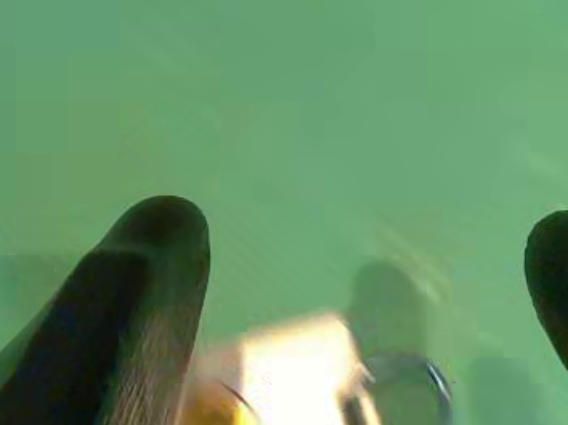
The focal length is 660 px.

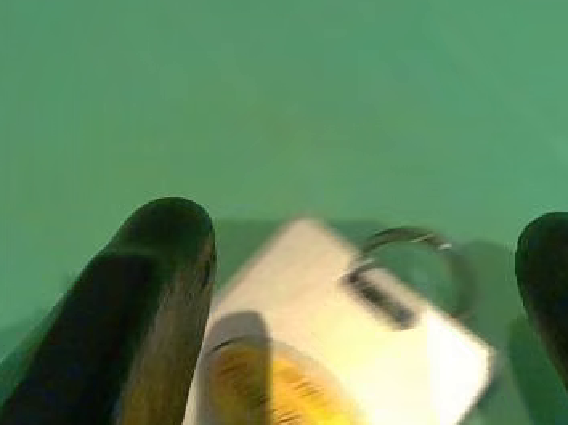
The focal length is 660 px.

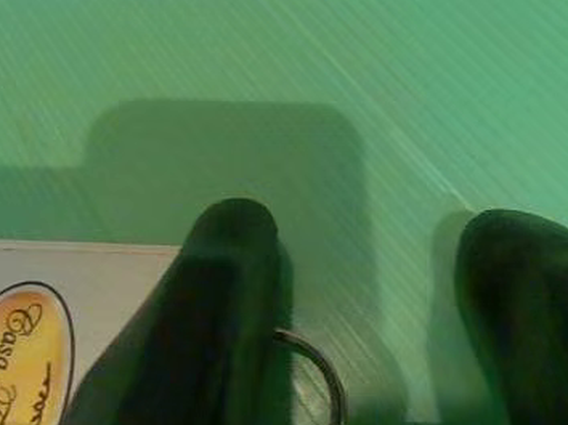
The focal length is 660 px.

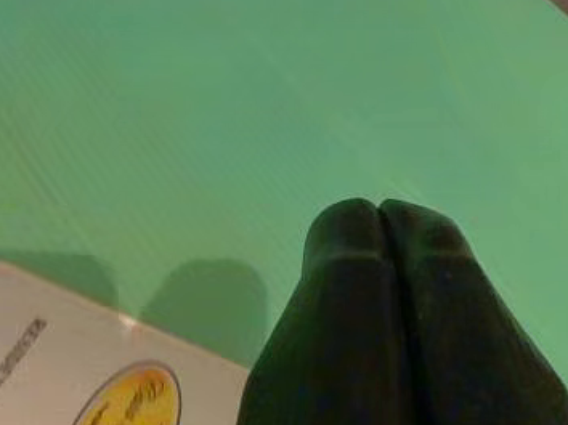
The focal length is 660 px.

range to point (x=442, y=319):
6.7 centimeters.
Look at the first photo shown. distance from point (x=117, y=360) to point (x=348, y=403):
8.7 centimeters.
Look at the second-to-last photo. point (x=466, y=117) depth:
12.0 centimeters.
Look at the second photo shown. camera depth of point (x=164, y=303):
7.7 centimeters.
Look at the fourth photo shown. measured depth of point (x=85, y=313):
16.7 centimeters.
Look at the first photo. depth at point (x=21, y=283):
16.9 centimeters.
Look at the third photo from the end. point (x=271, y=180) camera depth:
16.1 centimeters.
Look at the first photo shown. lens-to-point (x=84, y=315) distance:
7.0 centimeters.
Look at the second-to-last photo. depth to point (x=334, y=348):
10.7 centimeters.
